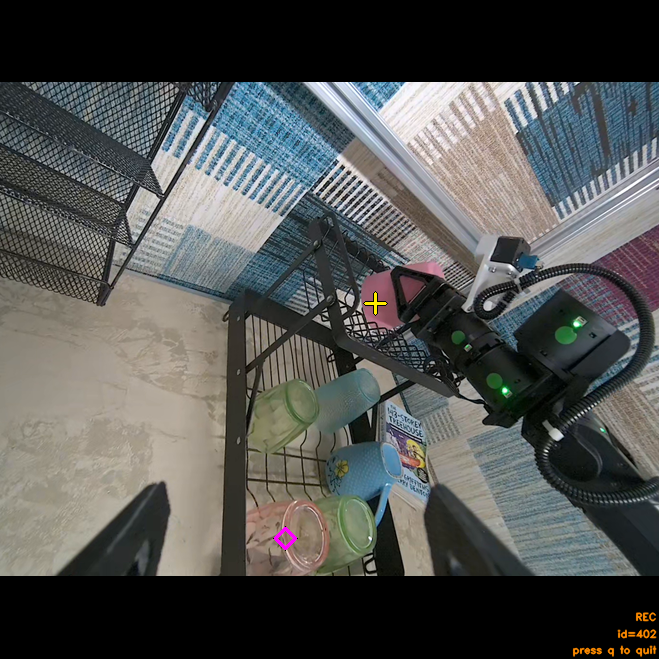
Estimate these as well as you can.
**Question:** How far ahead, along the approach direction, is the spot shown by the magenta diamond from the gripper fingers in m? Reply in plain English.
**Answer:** Approx. 0.141 metres.

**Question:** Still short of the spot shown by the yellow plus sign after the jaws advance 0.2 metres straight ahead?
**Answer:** Yes.

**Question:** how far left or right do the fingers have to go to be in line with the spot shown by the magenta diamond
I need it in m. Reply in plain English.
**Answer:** Best guess: 0.015 metres to the left.

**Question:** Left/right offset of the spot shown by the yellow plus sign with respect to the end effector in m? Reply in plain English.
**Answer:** My estimate is 0.106 metres to the right.

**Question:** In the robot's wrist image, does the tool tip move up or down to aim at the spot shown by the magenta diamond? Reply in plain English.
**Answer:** Down, as the camera sees it.

